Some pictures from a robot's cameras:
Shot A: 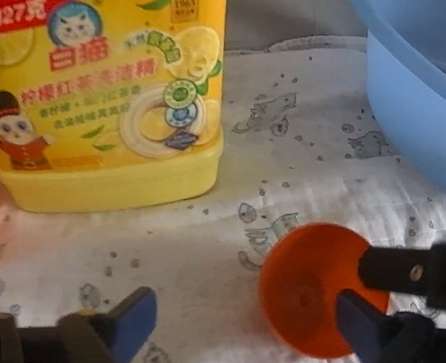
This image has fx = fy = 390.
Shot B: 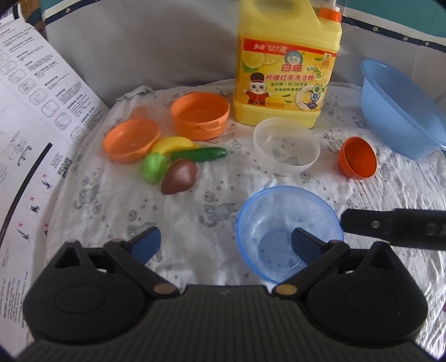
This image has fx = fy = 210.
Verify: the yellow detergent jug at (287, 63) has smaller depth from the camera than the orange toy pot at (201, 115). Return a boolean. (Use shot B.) true
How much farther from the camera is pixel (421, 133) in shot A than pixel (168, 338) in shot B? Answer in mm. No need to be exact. 202 millimeters
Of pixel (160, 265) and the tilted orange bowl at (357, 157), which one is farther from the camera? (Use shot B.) the tilted orange bowl at (357, 157)
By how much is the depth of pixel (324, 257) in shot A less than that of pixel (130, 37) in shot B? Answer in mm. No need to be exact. 151 millimeters
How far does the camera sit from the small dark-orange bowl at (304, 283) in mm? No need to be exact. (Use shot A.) about 182 millimeters
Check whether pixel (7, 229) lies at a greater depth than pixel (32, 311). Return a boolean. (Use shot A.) true
